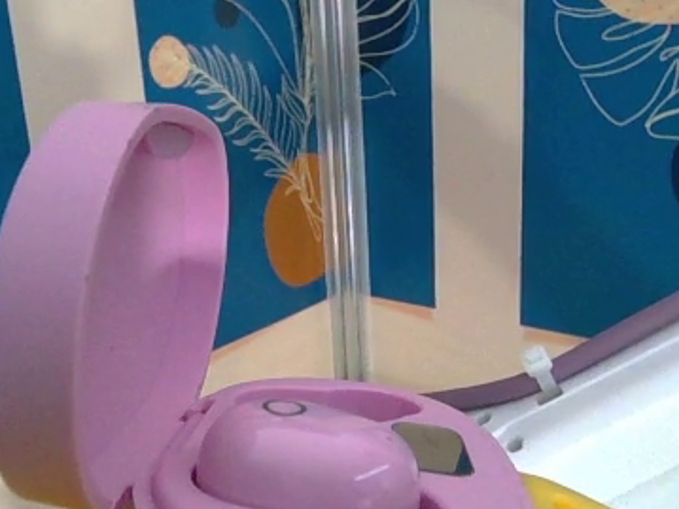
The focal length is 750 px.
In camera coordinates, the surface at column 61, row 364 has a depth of 7.0 cm.
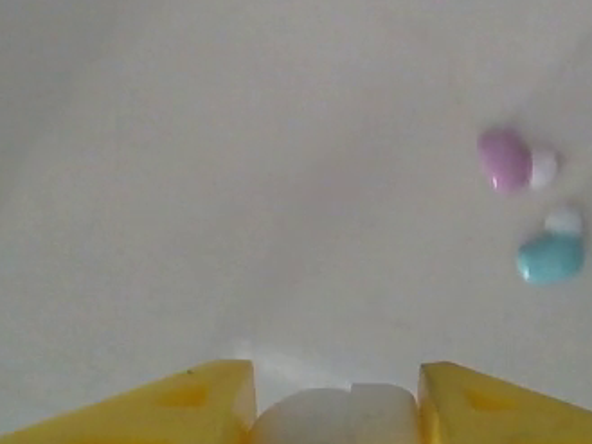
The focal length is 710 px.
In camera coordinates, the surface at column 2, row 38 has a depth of 34.1 cm.
